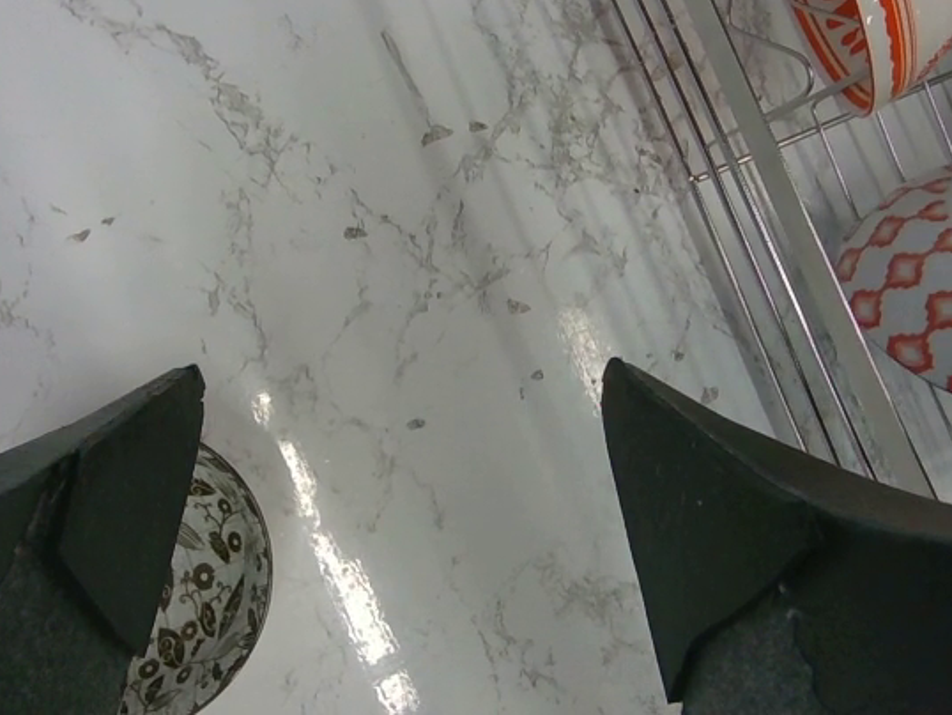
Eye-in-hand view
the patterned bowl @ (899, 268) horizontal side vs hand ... right
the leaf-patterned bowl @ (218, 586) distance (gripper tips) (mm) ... 198
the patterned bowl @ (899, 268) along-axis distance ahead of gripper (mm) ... 98
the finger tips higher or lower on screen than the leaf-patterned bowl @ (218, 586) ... higher
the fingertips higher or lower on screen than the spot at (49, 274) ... lower
